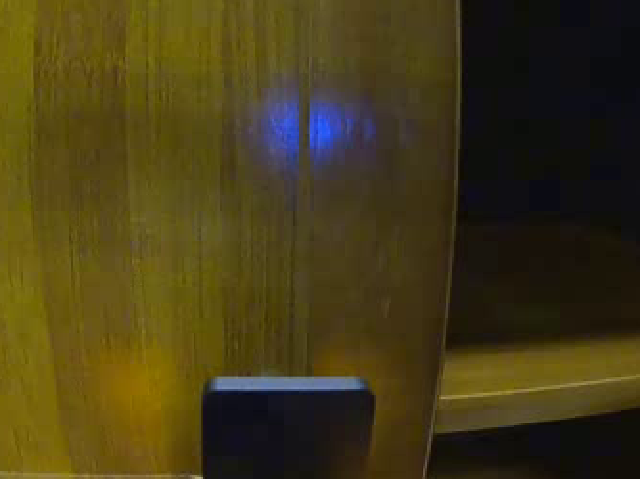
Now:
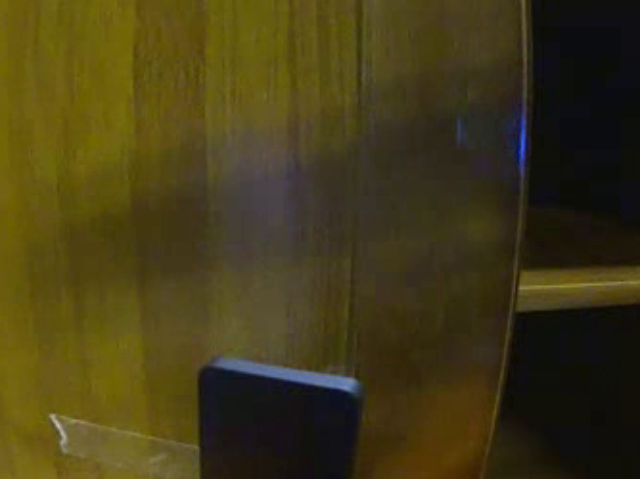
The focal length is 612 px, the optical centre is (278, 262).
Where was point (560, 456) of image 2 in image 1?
out of view
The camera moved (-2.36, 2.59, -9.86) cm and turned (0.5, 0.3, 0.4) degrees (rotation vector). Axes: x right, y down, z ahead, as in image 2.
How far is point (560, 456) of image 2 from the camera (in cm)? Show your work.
Match in image 1: out of view, so can't triangulate
Estimated depth ≈ 55.0 cm
